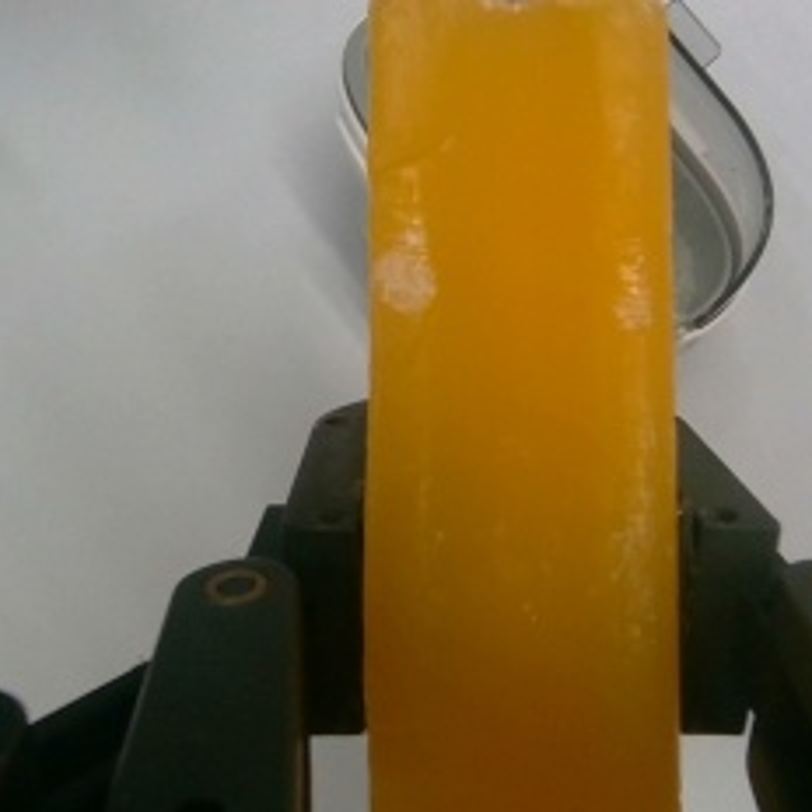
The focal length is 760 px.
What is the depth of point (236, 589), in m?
0.074
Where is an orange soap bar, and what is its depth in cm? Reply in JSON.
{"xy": [519, 498], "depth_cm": 7.0}
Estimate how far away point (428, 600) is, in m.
0.070
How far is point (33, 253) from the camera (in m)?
0.254
